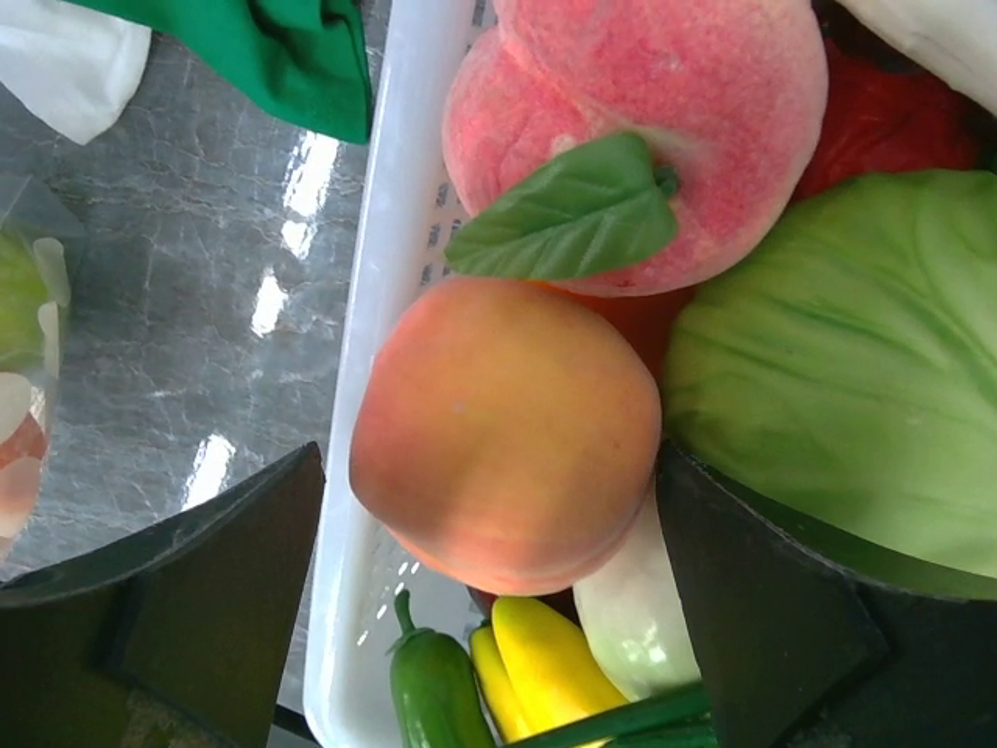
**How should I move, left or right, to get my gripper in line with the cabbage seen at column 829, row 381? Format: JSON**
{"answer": "right"}

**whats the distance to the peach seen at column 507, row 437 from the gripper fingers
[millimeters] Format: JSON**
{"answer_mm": 31}

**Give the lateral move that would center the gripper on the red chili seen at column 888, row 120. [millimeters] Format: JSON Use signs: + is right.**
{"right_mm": 98}

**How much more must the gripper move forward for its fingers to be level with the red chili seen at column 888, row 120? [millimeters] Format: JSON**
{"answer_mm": 61}

